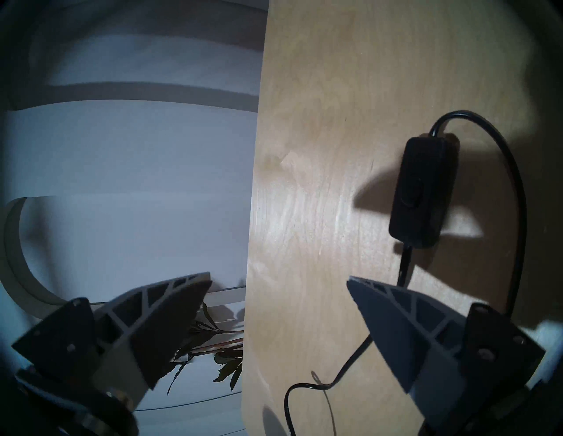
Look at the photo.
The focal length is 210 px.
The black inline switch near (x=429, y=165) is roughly 0.029 m across.
